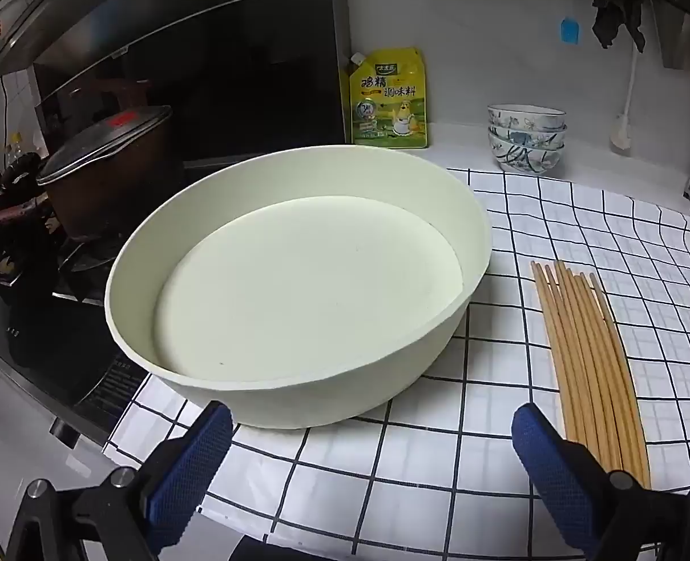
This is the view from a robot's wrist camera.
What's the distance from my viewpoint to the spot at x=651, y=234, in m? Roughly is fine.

0.33 meters

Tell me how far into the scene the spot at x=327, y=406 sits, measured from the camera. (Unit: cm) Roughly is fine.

17 centimeters

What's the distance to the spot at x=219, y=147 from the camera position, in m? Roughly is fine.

0.60 meters

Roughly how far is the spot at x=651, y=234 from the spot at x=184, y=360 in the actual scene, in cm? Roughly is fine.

55 centimeters

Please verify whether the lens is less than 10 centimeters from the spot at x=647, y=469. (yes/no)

No

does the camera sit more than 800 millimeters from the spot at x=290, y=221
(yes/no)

No

